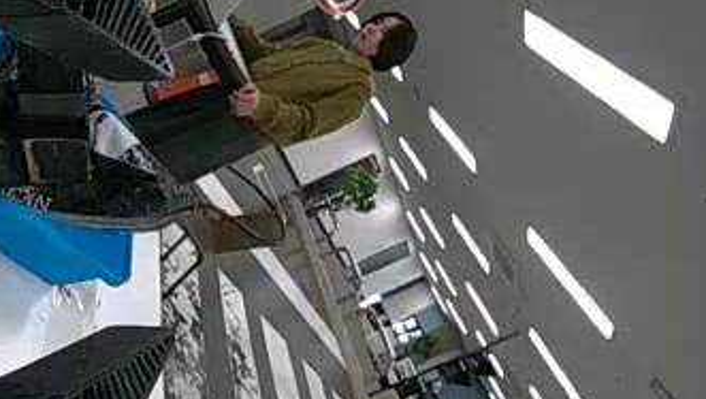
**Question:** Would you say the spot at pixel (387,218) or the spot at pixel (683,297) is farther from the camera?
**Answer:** The spot at pixel (387,218).

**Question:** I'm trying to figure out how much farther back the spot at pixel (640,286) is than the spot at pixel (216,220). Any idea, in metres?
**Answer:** ~1.22 m.

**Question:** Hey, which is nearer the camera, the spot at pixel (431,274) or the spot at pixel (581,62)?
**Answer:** The spot at pixel (581,62).

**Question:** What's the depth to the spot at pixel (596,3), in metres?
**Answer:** ~2.56 m.

